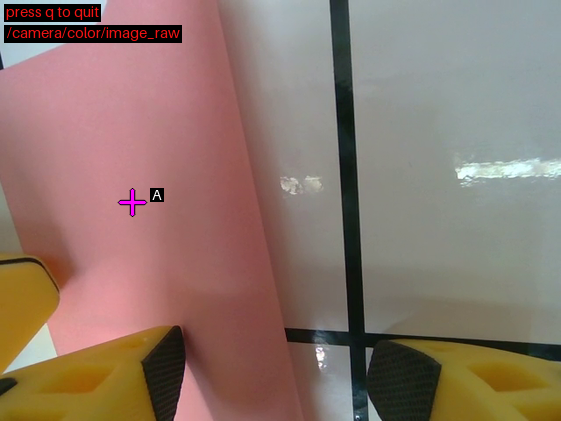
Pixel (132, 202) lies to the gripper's left.
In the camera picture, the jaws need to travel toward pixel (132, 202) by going up.
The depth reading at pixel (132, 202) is 8.7 cm.
